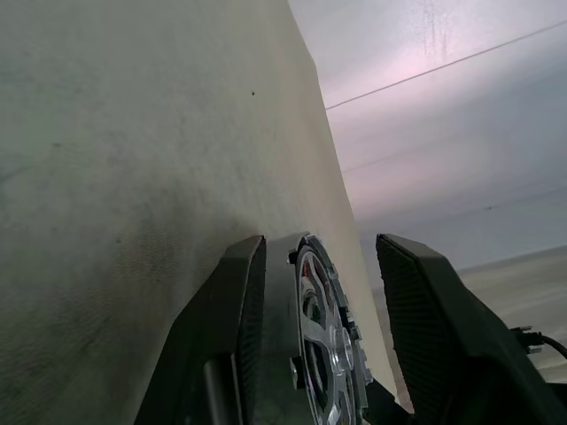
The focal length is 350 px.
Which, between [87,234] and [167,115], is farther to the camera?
[167,115]

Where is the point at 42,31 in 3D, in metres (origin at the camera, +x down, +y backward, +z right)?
(-0.043, -0.078, -0.056)

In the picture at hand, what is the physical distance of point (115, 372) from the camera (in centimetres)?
7.2

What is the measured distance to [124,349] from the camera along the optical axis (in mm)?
75

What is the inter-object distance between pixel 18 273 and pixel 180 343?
31 millimetres

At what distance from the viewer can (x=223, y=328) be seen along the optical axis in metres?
0.06

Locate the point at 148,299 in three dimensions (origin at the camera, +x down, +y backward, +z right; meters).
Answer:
(0.021, -0.085, -0.033)

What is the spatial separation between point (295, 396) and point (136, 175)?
0.08 metres

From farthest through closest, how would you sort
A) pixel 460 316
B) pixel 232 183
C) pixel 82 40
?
pixel 232 183 > pixel 82 40 > pixel 460 316

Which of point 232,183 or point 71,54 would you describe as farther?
point 232,183

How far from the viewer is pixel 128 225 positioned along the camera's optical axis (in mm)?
86

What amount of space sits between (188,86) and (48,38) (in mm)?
65

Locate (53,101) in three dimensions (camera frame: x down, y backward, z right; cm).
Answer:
(-2.6, -7.6, -5.2)

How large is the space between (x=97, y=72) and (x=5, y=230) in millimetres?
52

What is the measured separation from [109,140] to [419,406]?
0.10 metres

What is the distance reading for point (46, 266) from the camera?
65 millimetres

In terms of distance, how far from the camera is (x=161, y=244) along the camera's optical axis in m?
0.10

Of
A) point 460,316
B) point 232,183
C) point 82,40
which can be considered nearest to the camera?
point 460,316

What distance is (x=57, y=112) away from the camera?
0.08m

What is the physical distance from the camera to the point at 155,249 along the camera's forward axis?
92 mm

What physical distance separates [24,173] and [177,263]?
44mm

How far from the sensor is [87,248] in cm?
7.4

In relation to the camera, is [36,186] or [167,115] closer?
[36,186]
